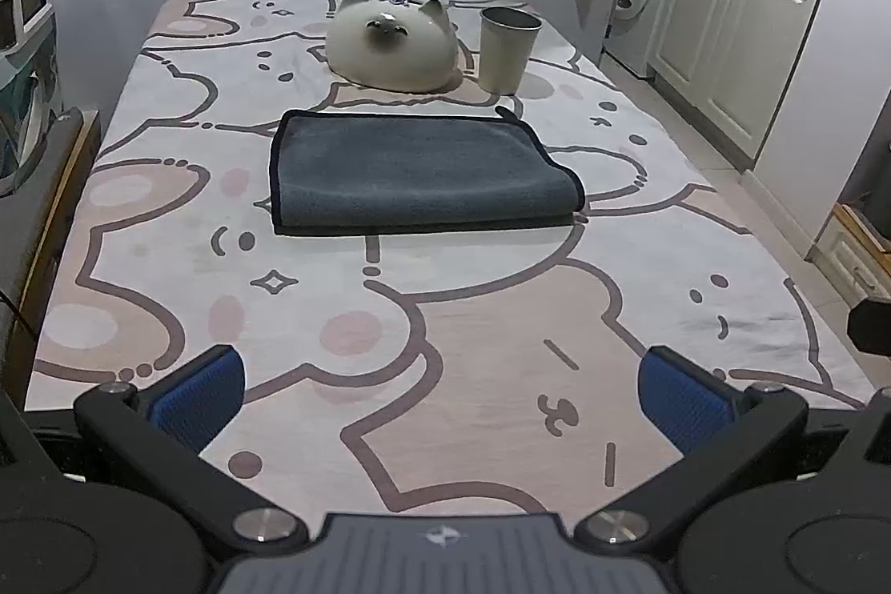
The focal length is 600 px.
### the white cat-shaped ceramic broader than 20 cm
Return a boolean.
False

### Would you mind estimating how wide the beige cup is?
~6.6 cm

### Given the beige cup and the dark grey towel at pixel x=343, y=174, return the one closer to the camera.
The dark grey towel

### length the white cat-shaped ceramic please
~17.1 cm

### How far off is the cartoon-print cloth from whoever took this picture?
~42.6 cm

